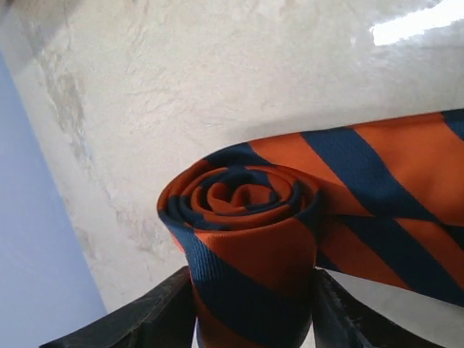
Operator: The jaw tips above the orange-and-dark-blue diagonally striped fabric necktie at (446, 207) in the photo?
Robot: No.
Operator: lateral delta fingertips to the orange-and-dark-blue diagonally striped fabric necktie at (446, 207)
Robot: Right by 6.0 cm.
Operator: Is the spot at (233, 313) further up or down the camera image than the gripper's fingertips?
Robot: Down.
